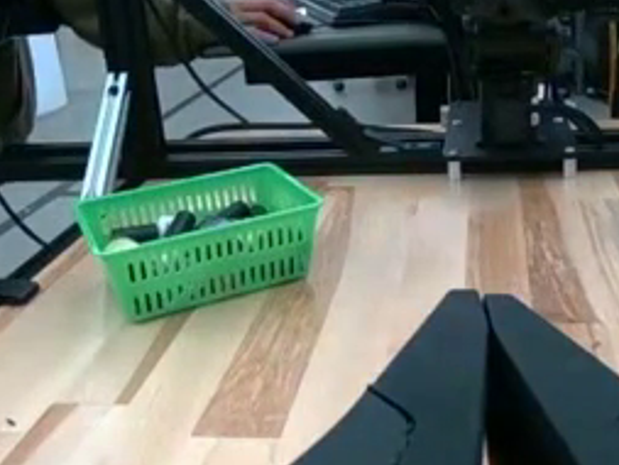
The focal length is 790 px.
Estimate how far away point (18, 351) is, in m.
0.49
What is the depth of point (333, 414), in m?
0.41
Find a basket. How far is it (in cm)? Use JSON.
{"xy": [192, 270], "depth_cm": 52.3}
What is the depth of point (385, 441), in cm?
6.3
